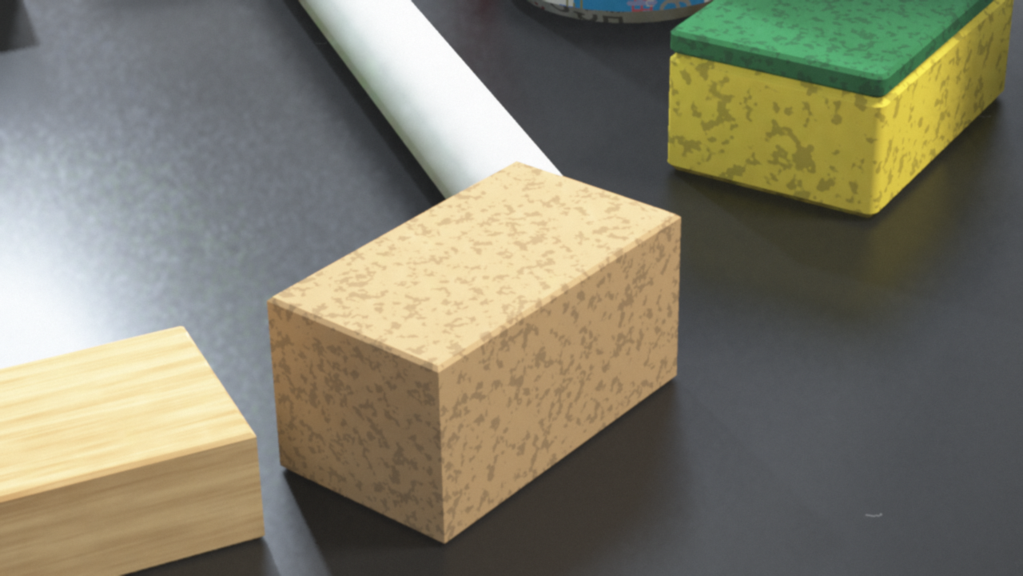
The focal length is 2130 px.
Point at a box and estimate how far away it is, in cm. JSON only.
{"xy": [475, 346], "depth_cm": 38.7}
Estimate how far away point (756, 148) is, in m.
0.519
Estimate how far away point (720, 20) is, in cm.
52.3
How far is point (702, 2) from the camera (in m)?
0.619
